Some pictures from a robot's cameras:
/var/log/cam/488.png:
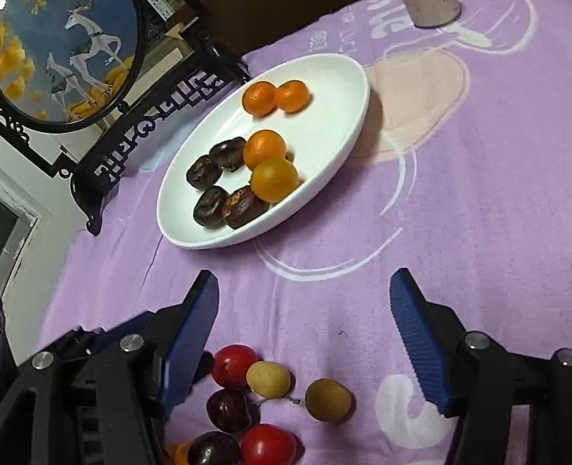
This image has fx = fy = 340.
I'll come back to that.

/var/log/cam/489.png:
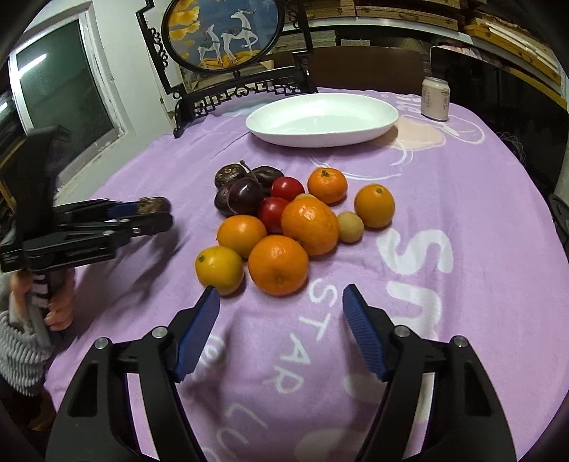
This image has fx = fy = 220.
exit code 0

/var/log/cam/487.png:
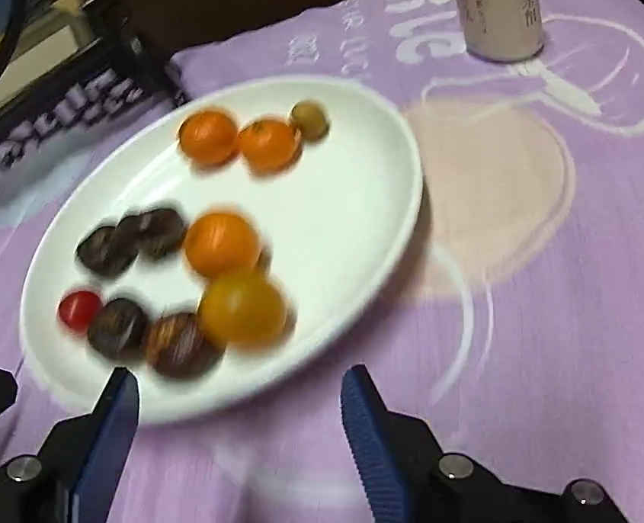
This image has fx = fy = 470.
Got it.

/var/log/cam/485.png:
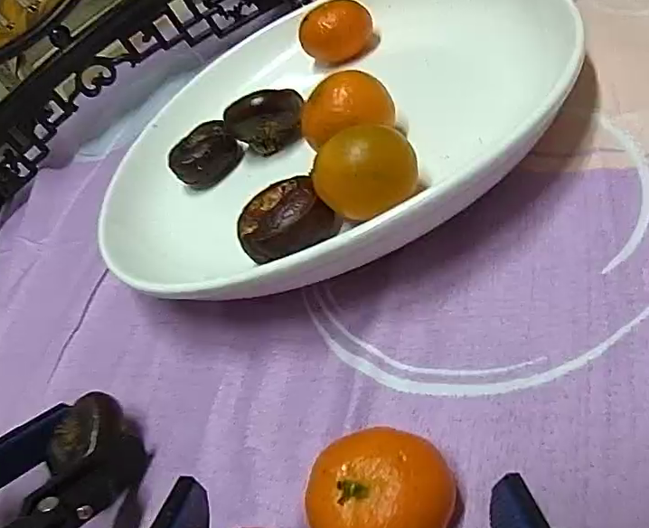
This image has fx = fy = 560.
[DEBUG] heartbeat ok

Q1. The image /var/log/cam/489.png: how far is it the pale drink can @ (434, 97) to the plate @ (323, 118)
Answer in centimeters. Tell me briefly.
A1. Around 24.5 cm.

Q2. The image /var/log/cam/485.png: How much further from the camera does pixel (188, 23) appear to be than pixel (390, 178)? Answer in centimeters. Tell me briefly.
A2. Just about 25.7 cm.

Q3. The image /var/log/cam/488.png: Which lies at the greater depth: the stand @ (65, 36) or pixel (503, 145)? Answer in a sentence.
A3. The stand @ (65, 36) is more distant.

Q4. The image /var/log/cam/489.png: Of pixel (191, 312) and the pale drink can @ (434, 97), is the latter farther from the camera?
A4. Yes

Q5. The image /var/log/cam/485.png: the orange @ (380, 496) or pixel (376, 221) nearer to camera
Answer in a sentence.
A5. The nearer one is the orange @ (380, 496).

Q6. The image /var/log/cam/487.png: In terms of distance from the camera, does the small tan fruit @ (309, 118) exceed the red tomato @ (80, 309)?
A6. Yes

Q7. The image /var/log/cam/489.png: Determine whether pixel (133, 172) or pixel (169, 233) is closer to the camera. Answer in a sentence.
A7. Pretty sure it's pixel (169, 233).

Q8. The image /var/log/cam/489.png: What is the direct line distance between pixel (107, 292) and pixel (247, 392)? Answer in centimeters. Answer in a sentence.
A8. That's roughly 19.1 cm.

